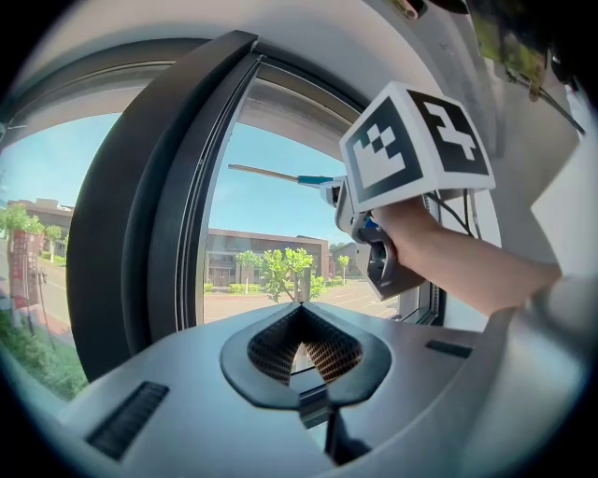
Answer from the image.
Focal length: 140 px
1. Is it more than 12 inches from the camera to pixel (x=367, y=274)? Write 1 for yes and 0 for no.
0
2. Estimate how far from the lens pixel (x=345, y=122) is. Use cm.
Estimated at 45.5 centimetres.
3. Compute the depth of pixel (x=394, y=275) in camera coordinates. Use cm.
Close to 12.5 centimetres.
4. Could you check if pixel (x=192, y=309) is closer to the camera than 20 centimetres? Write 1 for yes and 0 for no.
1
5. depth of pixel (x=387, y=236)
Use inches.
4.6 inches, roughly.
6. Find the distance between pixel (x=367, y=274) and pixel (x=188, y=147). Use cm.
Straight line: 25.2 centimetres.
